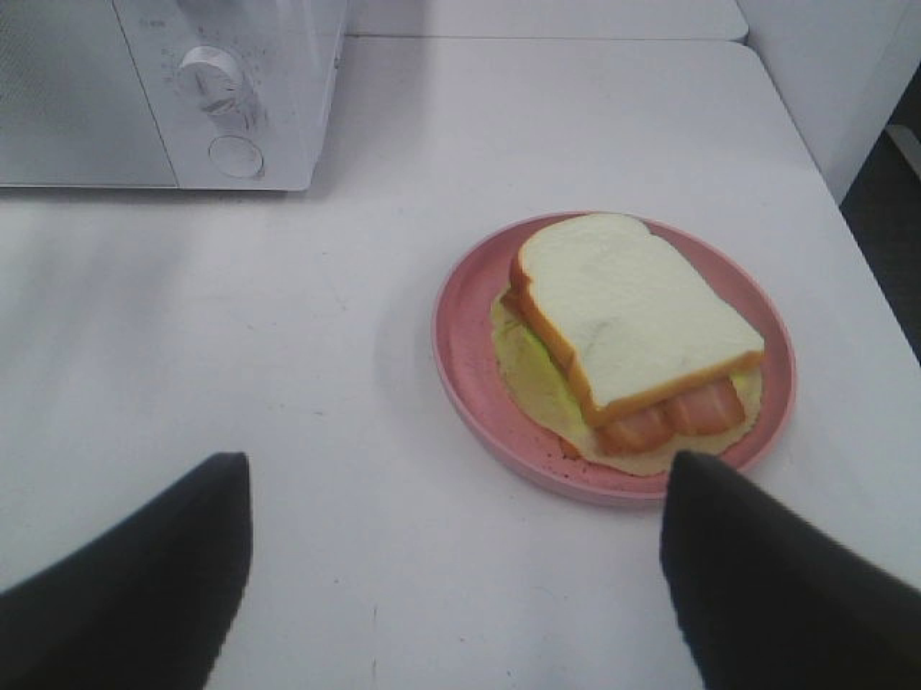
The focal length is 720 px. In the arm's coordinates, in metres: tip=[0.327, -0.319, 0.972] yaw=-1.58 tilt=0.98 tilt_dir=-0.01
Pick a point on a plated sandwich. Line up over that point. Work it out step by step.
Plated sandwich: at (632, 324)
Where the gripper would land: below the image
Gap right in the image ≈ 0.100 m
Gap up in the image ≈ 0.181 m
Image right, in the arm's axes = (cos(yaw), sin(yaw)) = (cos(-1.58), sin(-1.58)) = (-0.009, -1.000)
Image up, in the arm's axes = (-sin(yaw), cos(yaw)) = (1.000, -0.009)
Move = gap right × image right + gap up × image up = 0.100 × (-0.009, -1.000) + 0.181 × (1.000, -0.009) = (0.180, -0.102) m
Goal = tip + move = (0.327, -0.319) + (0.180, -0.102) = (0.507, -0.421) m
Length of the move = √(0.180² + (-0.102)²) = 0.207 m
Lined up before moving (within 0.02 m)? 0.207 ≥ 0.02, so no
